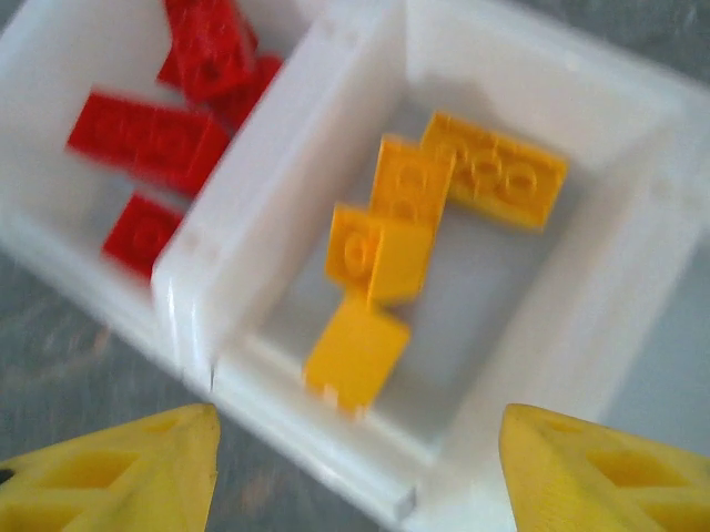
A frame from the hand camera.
Splitting the image down the middle, would the left piece hold less or more of the yellow lego at (508, 180) than the right piece?
less

Suppose an object were set at the exact midpoint of the yellow lego at (508, 180) and the yellow brick at (356, 354). Would it show up left of the yellow lego at (508, 180) in the image?
yes

Treating the image as a 2D array with row 0 at the bottom, is the yellow lego at (508, 180) in a lower-numbered row than the yellow brick at (356, 354)?
no

